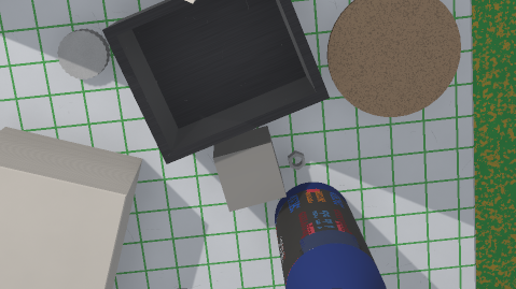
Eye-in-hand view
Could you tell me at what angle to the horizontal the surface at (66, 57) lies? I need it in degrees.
0°.

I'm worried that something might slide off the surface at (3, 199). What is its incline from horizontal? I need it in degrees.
0°.

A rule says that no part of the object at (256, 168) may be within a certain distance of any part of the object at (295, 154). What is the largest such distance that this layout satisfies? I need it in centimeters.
0.8cm.

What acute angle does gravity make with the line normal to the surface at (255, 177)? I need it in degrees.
0°.

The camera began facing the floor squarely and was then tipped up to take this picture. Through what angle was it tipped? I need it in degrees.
18°.

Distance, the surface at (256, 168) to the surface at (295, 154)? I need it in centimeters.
5.0cm.

